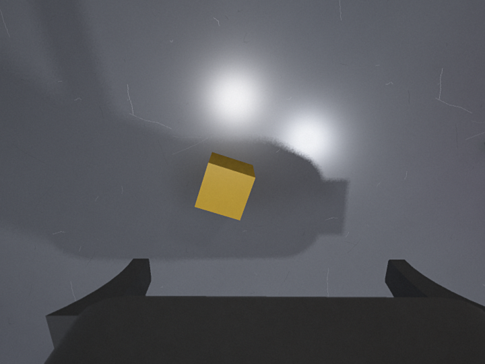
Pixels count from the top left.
<question>how much further is the spot at pixel (148, 293) than the spot at pixel (387, 22) from the cam</question>
<answer>4.6 cm</answer>
<question>how much further is the spot at pixel (277, 250) than the cube seen at (226, 186) from the cam</question>
<answer>3.9 cm</answer>
<question>Taking 9 cm as the threshold, is the spot at pixel (134, 97) beyond it from the camera?</question>
<answer>Yep</answer>
<question>Find the distance between the spot at pixel (148, 293) and the cube seen at (226, 186).</question>
<answer>9.8 cm</answer>
<question>Give the depth of the spot at pixel (414, 100) relative to the camera.</question>
<answer>16.4 cm</answer>
<question>Work out how far the spot at pixel (95, 236) is from the camera's viewpoint.</question>
<answer>18.5 cm</answer>
<question>Compute the depth of the spot at pixel (370, 145) in camera coordinates.</question>
<answer>17.1 cm</answer>
<question>Please give distance of the spot at pixel (414, 100) from the spot at pixel (370, 145).</question>
<answer>3.2 cm</answer>
